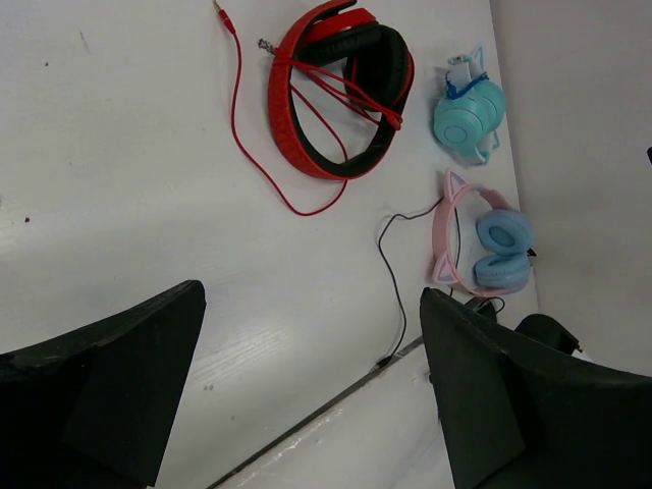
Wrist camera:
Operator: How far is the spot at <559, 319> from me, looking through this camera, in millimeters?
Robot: 811 millimeters
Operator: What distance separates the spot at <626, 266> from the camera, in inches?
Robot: 27.7 inches
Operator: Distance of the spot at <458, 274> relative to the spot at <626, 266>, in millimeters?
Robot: 328 millimeters
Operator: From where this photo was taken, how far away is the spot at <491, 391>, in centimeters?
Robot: 8.6 centimeters
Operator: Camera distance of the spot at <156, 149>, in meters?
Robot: 0.328 meters
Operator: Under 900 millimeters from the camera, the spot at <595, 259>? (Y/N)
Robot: Y
